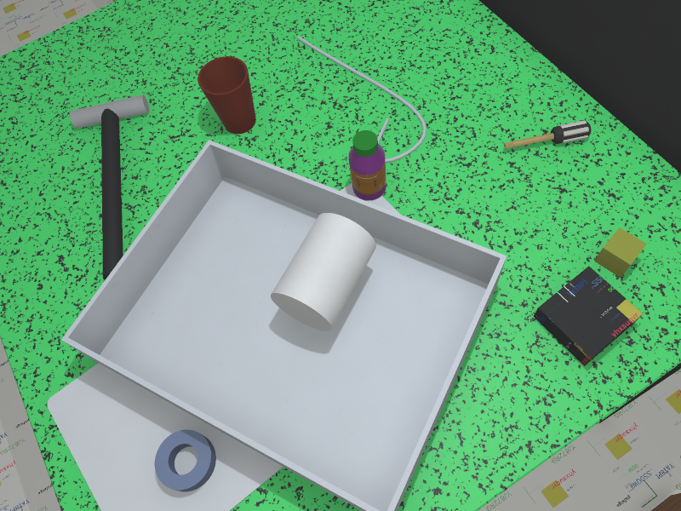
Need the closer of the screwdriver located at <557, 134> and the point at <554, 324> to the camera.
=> point at <554, 324>
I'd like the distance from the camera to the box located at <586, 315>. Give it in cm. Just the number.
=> 65.1
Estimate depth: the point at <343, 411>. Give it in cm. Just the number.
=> 65.3
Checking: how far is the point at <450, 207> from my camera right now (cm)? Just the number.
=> 76.3
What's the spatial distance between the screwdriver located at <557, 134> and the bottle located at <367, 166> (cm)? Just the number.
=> 26.6
